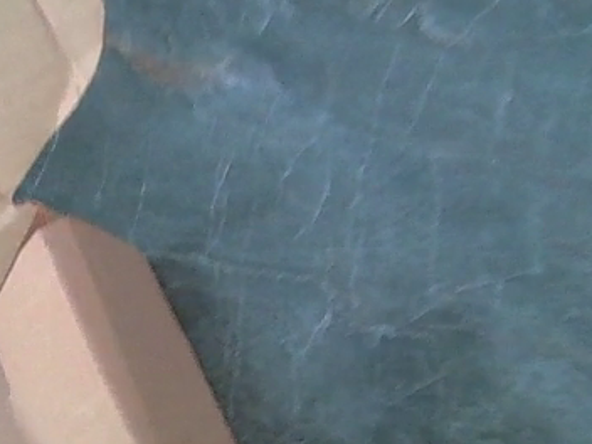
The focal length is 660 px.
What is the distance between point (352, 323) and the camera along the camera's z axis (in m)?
0.142

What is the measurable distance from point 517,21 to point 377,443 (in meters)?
0.097

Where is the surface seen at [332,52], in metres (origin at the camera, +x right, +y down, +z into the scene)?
(0.008, -0.039, 0.155)

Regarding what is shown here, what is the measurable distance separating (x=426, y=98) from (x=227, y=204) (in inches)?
2.00

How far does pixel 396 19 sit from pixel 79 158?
8.3cm

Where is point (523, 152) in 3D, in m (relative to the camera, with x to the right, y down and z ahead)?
(0.049, -0.015, 0.143)

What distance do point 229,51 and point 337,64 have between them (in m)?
0.027

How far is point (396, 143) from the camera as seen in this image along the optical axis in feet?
0.486

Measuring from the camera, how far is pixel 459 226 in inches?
5.59

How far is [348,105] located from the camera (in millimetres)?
152

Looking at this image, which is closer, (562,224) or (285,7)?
(562,224)

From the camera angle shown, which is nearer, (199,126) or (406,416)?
(406,416)

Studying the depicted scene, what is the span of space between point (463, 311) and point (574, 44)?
0.208ft

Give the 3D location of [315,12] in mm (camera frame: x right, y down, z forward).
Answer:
(5, -50, 158)

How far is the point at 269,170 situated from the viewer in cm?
15.2

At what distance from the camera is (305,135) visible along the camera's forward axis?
0.152m

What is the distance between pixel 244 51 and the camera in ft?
0.523

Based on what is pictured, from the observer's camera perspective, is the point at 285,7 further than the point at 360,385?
Yes

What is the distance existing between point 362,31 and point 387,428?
0.294ft

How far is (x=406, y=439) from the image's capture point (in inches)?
5.31

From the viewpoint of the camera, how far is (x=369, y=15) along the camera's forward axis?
15.5 cm
